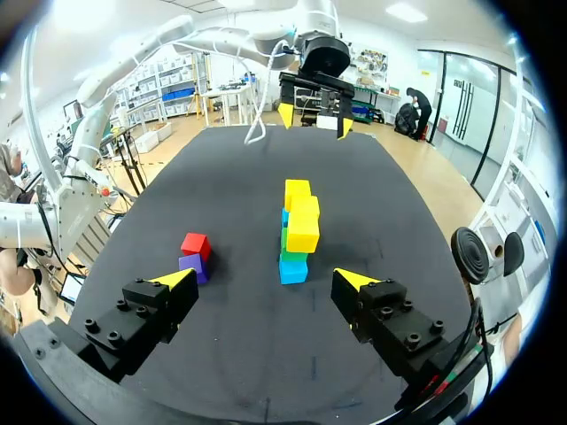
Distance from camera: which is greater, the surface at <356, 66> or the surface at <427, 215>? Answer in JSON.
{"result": "surface at <356, 66>"}

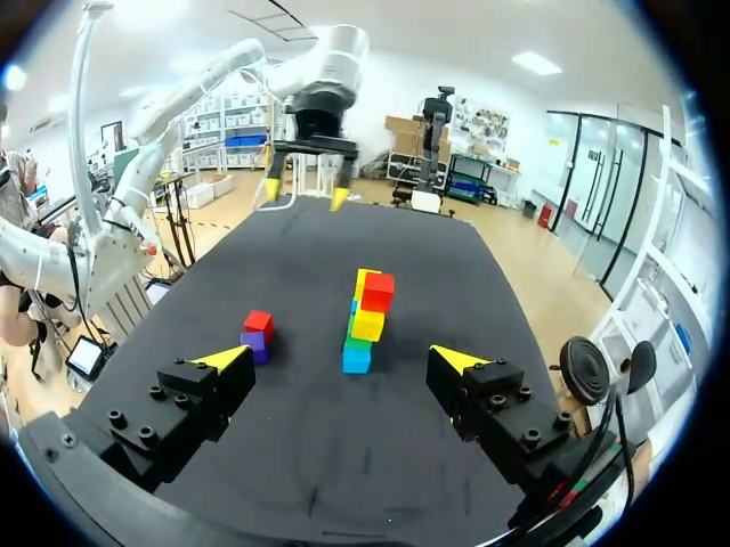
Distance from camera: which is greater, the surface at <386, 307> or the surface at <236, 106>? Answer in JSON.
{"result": "surface at <236, 106>"}

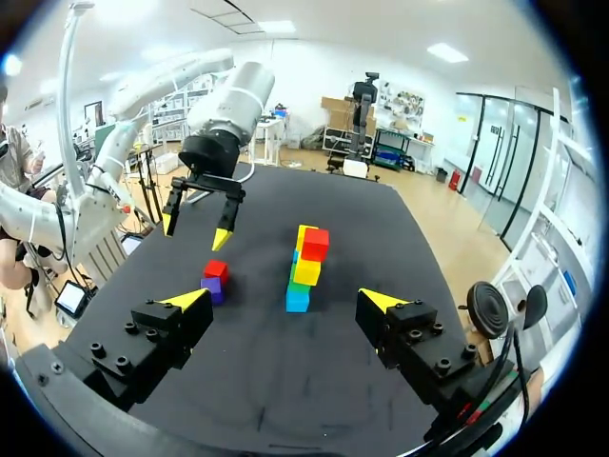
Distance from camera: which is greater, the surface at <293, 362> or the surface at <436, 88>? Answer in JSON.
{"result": "surface at <436, 88>"}

